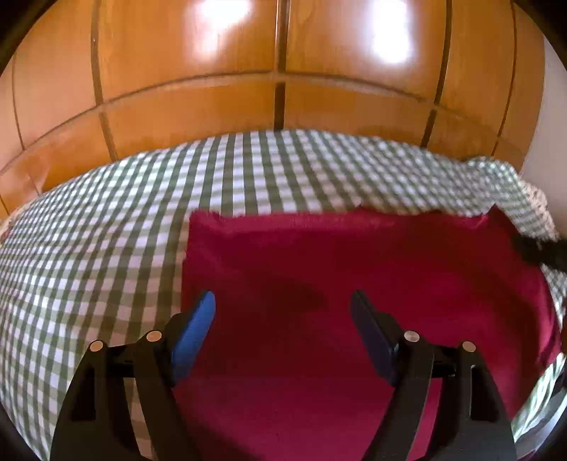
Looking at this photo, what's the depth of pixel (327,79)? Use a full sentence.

Pixel (327,79) sits 0.347 metres from the camera.

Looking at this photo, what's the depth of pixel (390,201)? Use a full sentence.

Pixel (390,201) sits 0.285 metres from the camera.

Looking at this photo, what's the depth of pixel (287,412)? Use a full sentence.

Pixel (287,412) sits 0.119 metres from the camera.

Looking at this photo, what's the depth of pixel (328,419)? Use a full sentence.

Pixel (328,419) sits 0.115 metres from the camera.

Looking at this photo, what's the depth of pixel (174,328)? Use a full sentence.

Pixel (174,328) sits 0.077 metres from the camera.

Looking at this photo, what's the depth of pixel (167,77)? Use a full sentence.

Pixel (167,77) sits 0.290 metres from the camera.

